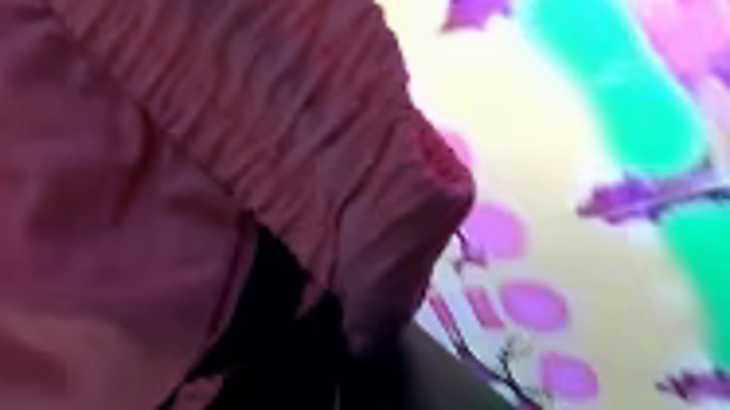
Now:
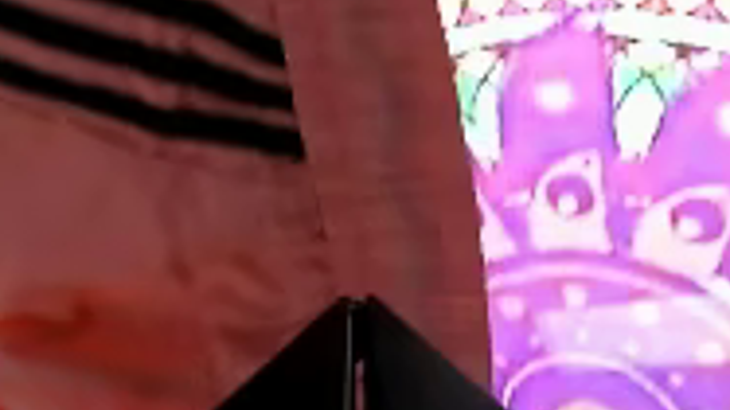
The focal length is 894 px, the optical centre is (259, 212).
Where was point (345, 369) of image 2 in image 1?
on the gripper
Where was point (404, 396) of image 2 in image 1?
on the gripper
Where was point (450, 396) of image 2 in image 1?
on the gripper
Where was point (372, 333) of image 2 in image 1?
on the gripper
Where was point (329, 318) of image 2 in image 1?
on the gripper
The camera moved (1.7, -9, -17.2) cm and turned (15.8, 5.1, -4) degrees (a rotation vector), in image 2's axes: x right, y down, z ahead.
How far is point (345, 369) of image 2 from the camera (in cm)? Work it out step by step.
In image 1: it moves with the camera, so can't triangulate
Estimated depth ≈ 13.4 cm
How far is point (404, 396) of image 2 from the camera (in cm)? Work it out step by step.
In image 1: it moves with the camera, so can't triangulate
Estimated depth ≈ 12.4 cm
